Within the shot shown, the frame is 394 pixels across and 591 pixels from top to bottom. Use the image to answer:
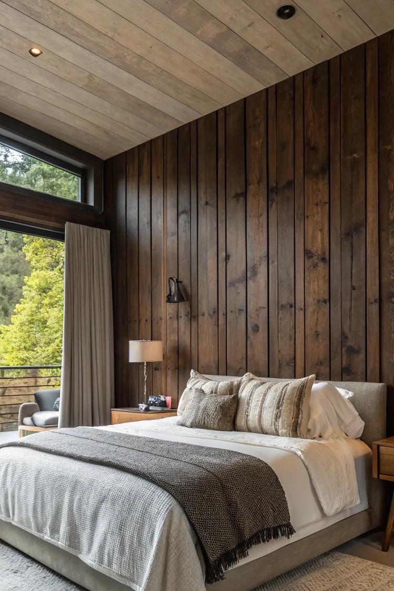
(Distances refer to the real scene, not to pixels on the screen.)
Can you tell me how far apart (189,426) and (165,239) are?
2057 mm

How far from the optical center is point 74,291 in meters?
5.12

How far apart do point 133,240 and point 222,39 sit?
2156 mm

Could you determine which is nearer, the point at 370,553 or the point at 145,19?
the point at 370,553

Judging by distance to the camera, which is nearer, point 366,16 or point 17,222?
point 366,16

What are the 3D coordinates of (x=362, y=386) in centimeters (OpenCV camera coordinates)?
(109, 60, 337)

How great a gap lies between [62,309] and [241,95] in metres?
2.72

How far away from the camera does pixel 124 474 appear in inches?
90.0

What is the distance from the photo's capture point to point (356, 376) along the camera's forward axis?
3.52 m

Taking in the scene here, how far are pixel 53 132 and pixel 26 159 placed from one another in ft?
1.22

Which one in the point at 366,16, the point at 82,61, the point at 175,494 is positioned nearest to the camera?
the point at 175,494

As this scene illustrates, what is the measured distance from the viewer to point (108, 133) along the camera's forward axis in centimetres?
513

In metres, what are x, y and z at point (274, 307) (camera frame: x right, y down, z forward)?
(0.60, 0.10, 4.03)

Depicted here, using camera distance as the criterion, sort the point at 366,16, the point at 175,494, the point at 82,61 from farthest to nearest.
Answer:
1. the point at 82,61
2. the point at 366,16
3. the point at 175,494

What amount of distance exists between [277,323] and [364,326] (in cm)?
71

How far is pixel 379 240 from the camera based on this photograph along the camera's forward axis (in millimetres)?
3501

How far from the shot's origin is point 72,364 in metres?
5.01

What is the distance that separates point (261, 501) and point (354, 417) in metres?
1.19

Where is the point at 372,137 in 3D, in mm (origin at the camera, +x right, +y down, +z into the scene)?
(1195, -1073, 3603)

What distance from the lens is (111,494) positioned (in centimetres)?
221

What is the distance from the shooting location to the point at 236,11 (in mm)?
3427

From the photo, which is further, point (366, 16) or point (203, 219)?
point (203, 219)

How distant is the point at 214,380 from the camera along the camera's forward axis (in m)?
4.15
